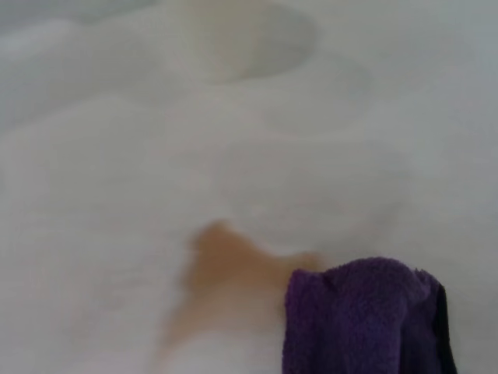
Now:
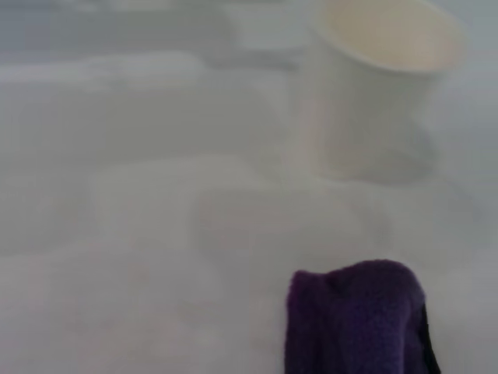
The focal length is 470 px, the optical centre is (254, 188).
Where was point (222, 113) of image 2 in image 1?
[93, 54]
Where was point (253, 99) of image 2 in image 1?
[120, 32]
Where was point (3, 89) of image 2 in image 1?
out of view
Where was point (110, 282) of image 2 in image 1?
[18, 225]
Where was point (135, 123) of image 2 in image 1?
[13, 87]
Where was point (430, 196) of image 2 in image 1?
[298, 71]
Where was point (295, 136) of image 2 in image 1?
[166, 54]
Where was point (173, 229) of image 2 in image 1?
[65, 167]
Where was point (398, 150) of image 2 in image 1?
[264, 39]
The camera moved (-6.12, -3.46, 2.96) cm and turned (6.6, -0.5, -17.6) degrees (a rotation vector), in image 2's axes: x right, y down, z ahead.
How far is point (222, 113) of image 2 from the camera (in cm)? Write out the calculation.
Match in image 1: (93, 54)
Lens distortion: small
With the camera's turn undone = (93, 54) rotated by (-6.6, 0.5, 17.6) degrees = (141, 70)
Disparity in x = 141 - 222 = -81 px
Pixels from centre = 141 - 254 = -113 px
Depth = (focal length × move right - pixels from centre × move ahead) / disparity = (470 × (-6.12) - (-113) × 2.96) / (-81) = (-2876.4 - (-334.48)) / (-81) = -2541.92 / (-81) = 31.4 cm
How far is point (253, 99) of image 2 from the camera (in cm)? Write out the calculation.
Match in image 1: (120, 32)
Lens distortion: small
With the camera's turn undone = (120, 32) rotated by (-6.6, 0.5, 17.6) degrees = (172, 59)
Disparity in x = 172 - 253 = -81 px
Pixels from centre = 172 - 254 = -82 px
Depth = (focal length × move right - pixels from centre × move ahead) / disparity = (470 × (-6.12) - (-82) × 2.96) / (-81) = (-2876.4 - (-242.72)) / (-81) = -2633.68 / (-81) = 32.5 cm
